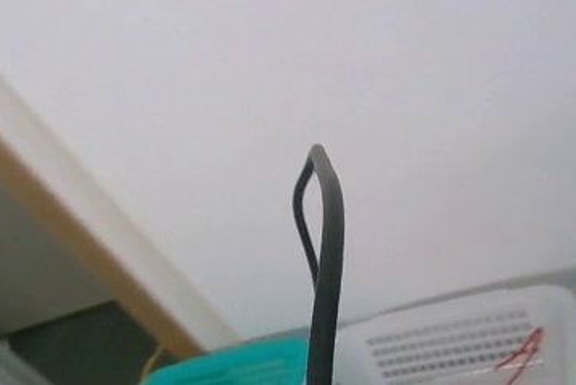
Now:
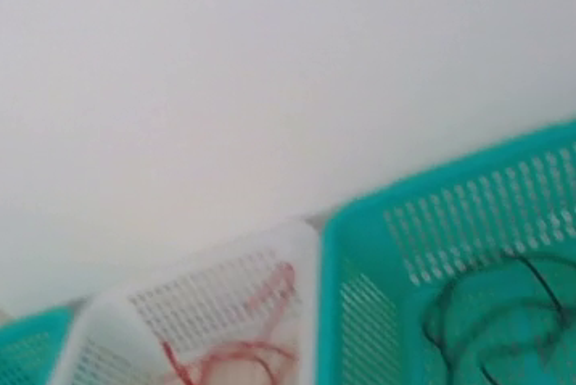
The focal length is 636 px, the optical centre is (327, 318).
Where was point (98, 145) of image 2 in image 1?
[359, 193]
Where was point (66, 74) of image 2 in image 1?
[345, 129]
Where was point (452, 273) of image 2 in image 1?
out of view
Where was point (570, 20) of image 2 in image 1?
out of view
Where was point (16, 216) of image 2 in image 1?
[267, 249]
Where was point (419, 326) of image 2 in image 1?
out of view
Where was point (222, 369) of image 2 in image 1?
out of view
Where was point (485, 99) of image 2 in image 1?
out of view
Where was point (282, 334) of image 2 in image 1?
out of view
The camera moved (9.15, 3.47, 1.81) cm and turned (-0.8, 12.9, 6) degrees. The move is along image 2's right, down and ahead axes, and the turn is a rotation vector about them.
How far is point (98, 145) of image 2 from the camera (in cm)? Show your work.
Same point in image 1: (359, 193)
Lens distortion: small
Corrected for the turn = (359, 193) rotated by (0.8, -12.9, -6) degrees = (201, 186)
Parallax in x = 201 − 98 = 103 px
Pixels from centre = 201 − 327 = -126 px
Depth = (focal length × move right − pixels from centre × move ahead) ÷ parallax = (636 × 9.15 − (-126) × 1.81) ÷ 103 = (5819.4 − (-228.06)) ÷ 103 = 6047.46 ÷ 103 = 58.7 cm
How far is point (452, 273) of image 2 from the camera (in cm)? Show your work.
Same point in image 1: out of view, so can't triangulate
Depth ≈ 56.3 cm
